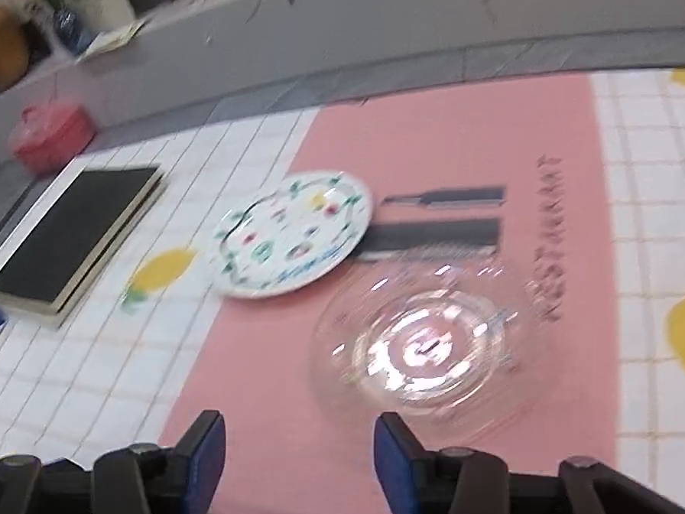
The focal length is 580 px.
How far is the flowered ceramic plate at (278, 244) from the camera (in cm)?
47.8
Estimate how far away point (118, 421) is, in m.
0.415
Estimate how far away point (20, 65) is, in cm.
200.7
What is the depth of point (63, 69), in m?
1.838
